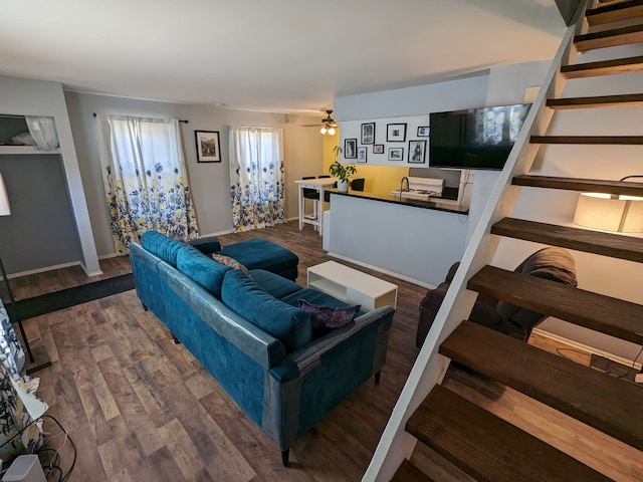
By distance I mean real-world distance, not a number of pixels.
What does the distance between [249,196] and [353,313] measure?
4.62 metres

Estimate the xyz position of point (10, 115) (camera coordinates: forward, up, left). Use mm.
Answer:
(3176, 1327, 3300)

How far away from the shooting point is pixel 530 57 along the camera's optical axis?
7.88 ft

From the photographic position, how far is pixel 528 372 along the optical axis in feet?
2.72

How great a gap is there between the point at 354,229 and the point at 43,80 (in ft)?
13.0

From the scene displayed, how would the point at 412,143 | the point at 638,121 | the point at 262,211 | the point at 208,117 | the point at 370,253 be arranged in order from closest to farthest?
the point at 638,121, the point at 412,143, the point at 370,253, the point at 208,117, the point at 262,211

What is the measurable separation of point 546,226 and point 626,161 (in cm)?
180

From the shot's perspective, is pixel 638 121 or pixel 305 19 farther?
pixel 638 121

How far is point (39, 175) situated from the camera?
12.5 feet

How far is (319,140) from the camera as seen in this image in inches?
276

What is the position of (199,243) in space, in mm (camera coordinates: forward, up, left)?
(3373, -28, 1376)

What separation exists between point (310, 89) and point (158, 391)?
3350 millimetres

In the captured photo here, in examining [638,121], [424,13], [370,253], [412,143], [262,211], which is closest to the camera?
[424,13]

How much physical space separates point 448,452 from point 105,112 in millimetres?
5259

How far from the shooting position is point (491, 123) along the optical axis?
275cm

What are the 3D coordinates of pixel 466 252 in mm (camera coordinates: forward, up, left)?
(1004, -39, -487)

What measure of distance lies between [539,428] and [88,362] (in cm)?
327

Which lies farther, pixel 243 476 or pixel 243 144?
pixel 243 144

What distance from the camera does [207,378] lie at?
7.38 ft

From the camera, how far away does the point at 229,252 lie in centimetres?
352

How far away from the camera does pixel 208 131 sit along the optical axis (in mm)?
5254

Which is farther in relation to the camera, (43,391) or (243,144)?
(243,144)

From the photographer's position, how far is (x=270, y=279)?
9.39ft
